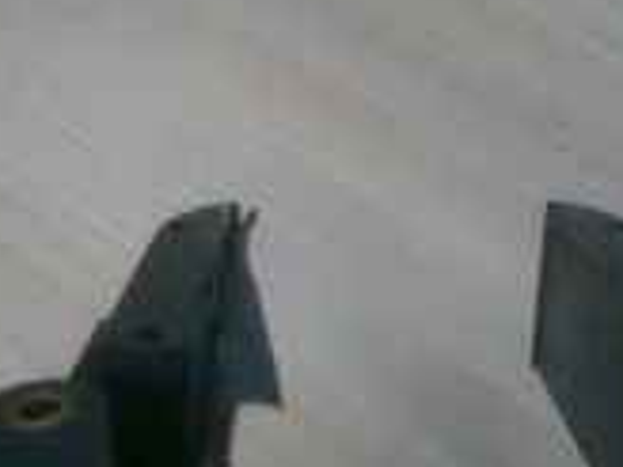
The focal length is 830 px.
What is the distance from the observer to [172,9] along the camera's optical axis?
0.180m

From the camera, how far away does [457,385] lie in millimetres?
145

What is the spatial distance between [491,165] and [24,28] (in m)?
0.106

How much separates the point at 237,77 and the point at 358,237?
44 millimetres

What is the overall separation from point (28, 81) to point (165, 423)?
126 mm

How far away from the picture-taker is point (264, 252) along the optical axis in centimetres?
15.7

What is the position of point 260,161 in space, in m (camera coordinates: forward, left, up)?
(0.164, 0.010, 0.014)

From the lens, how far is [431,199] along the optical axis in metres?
0.158

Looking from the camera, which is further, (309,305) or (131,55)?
(131,55)

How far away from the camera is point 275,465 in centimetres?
14.4

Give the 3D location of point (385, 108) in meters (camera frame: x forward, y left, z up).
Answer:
(0.166, -0.015, 0.025)

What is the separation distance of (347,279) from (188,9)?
0.234ft

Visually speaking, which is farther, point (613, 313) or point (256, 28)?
point (256, 28)

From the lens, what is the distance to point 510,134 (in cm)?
16.1

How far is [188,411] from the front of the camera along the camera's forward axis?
0.072m

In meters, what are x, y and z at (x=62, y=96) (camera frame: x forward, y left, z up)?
(0.175, 0.053, 0.029)

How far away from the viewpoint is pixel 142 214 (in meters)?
0.163

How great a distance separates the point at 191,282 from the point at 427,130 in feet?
0.297

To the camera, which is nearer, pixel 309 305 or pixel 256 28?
pixel 309 305

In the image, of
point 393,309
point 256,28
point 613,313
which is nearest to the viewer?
point 613,313

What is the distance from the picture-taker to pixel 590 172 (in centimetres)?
15.6

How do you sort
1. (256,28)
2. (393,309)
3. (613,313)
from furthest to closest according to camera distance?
1. (256,28)
2. (393,309)
3. (613,313)
